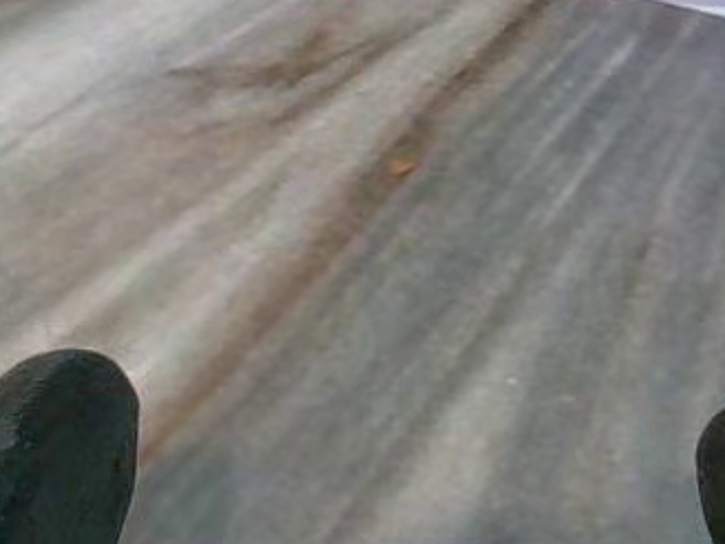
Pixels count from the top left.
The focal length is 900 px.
which farther the spot at <370, 337> or the spot at <372, 217> = the spot at <372, 217>
the counter at <381, 228> z distance from camera = 19.0 centimetres
larger camera distance the spot at <308, 155> or the spot at <155, 14> = the spot at <155, 14>
farthest of the spot at <100, 489> and the spot at <109, 56> = the spot at <109, 56>
